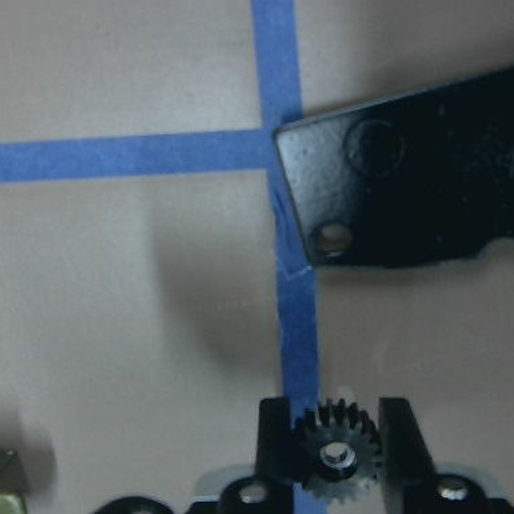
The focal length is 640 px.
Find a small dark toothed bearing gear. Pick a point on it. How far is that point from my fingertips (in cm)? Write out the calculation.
Where the fingertips would meet: at (333, 437), depth: about 16.0 cm
Small dark toothed bearing gear: at (337, 436), depth: about 14.8 cm
Ahead = object depth - fingertip depth = 14.8 - 16.0 = -1.2 cm
Right of the fingertips: about 0.0 cm
Down from the fingertips: about -0.5 cm
Straight-line distance = sqrt(ahead^2 + right^2 + down^2) = sqrt((-1.2)^2 + 0.0^2 + (-0.5)^2) = 1.3 cm
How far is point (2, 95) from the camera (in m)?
0.156
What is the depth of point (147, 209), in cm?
16.0
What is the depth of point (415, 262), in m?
0.149
